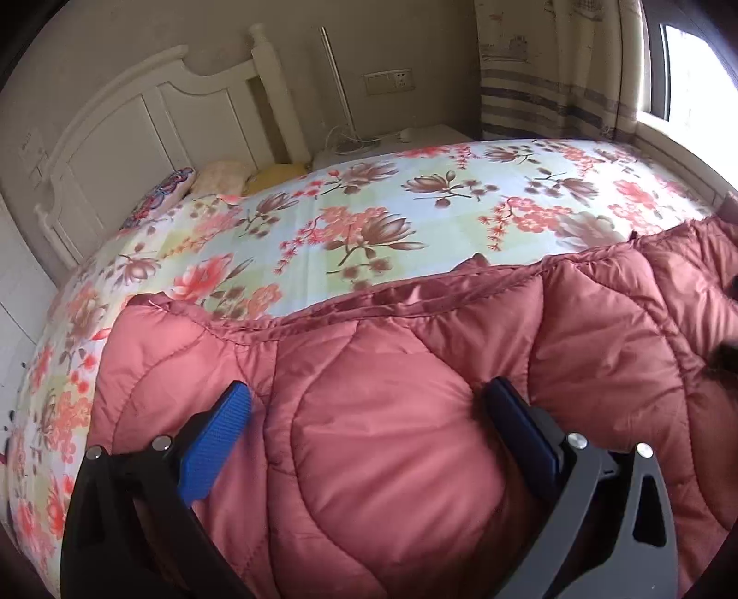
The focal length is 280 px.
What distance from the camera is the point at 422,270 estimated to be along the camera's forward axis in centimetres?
20.2

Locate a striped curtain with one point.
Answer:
(553, 69)

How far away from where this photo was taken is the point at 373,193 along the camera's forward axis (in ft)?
0.968

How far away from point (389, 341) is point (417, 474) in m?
0.061

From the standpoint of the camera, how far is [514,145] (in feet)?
1.105

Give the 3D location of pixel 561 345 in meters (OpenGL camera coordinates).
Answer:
(0.085, -0.019, -0.103)

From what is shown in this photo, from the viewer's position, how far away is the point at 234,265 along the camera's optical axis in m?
0.263

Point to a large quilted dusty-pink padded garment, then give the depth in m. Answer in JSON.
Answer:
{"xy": [415, 391], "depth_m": 0.110}

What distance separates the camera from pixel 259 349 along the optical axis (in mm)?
133

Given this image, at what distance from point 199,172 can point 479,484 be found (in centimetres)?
112.1

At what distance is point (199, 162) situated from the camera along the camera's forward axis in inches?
33.52

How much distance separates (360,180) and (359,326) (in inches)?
9.82

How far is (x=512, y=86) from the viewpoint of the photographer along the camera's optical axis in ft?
1.843

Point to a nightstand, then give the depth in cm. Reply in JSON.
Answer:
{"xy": [391, 143], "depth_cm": 82.6}

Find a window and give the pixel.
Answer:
[692,69]

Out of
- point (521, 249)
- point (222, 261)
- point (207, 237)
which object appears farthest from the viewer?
point (207, 237)

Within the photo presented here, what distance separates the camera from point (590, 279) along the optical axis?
11.7cm

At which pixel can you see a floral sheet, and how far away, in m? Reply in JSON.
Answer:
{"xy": [391, 202], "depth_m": 0.273}

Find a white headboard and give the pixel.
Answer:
[138, 119]

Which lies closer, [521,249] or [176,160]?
[521,249]

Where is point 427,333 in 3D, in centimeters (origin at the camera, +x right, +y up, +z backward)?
(2.8, -1.4, -13.0)

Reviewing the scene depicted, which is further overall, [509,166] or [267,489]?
[509,166]

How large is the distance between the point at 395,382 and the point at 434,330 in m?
0.032
